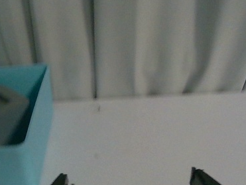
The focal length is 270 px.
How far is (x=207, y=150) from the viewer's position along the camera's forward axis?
44.9 cm

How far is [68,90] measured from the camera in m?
0.568

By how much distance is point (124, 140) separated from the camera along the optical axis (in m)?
0.470

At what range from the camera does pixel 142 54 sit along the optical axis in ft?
1.746

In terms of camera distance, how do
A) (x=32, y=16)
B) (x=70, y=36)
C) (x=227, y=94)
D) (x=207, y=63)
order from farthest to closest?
(x=227, y=94)
(x=207, y=63)
(x=70, y=36)
(x=32, y=16)

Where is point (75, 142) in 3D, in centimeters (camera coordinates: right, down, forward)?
(-8.4, 9.0, 46.1)

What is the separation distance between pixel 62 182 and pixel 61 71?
0.469 metres

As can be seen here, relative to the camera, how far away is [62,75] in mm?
545

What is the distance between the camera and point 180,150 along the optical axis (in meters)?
0.448

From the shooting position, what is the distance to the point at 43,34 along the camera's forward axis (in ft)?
1.589

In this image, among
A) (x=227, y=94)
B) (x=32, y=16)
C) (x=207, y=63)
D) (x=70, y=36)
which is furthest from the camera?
(x=227, y=94)

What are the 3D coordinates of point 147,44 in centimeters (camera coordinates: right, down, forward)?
(4.6, -9.2, 52.5)

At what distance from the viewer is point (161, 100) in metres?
0.584

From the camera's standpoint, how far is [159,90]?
1.965 ft

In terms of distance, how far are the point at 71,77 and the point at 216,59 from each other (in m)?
0.294

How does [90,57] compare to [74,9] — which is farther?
[90,57]

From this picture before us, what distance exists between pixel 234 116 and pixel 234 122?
0.021m

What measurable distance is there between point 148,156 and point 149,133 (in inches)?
2.30

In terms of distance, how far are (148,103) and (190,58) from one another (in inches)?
4.93

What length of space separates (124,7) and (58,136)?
0.257 metres

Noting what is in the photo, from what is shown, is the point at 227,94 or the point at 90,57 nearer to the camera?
the point at 90,57

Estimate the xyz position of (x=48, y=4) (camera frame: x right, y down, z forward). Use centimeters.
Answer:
(-12.8, -15.0, 45.8)
